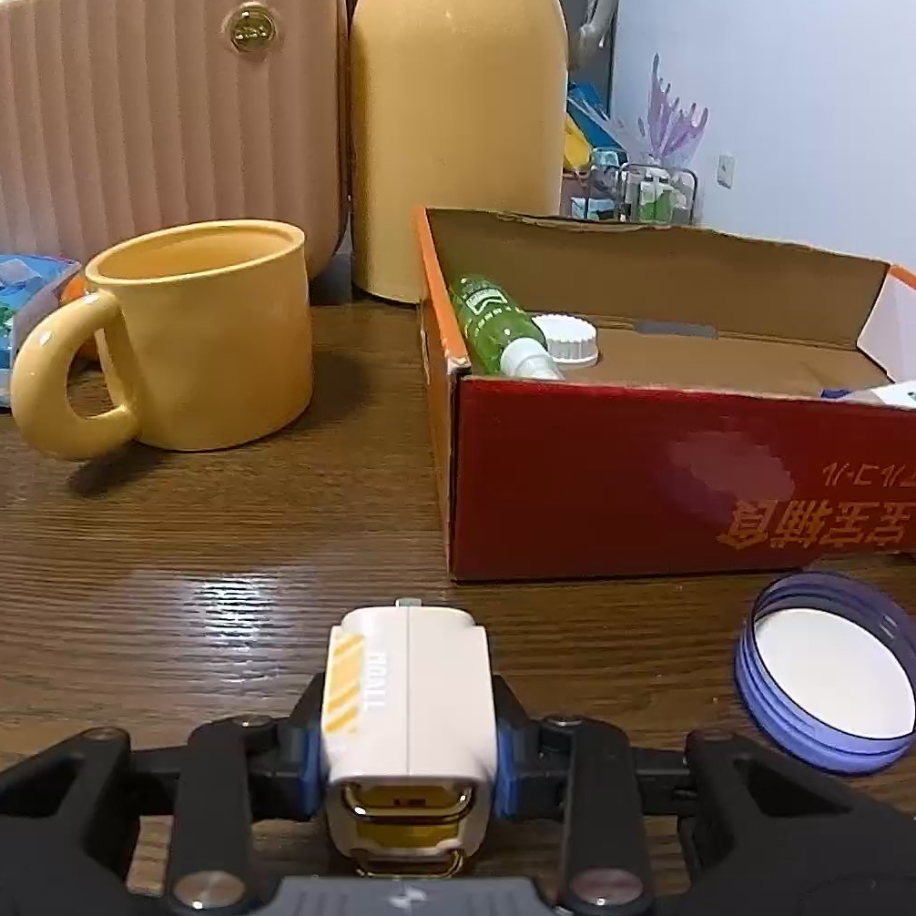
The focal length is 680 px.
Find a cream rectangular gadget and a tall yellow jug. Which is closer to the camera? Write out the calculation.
Cream rectangular gadget: at (411, 744), depth ≈ 11.1 cm
Tall yellow jug: at (461, 45), depth ≈ 31.4 cm
Compare the depths: 11.1 < 31.4
Answer: cream rectangular gadget
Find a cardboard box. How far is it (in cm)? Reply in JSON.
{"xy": [698, 448], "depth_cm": 17.9}
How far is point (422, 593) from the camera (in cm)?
21.0
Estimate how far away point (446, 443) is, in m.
0.19
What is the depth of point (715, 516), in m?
0.20
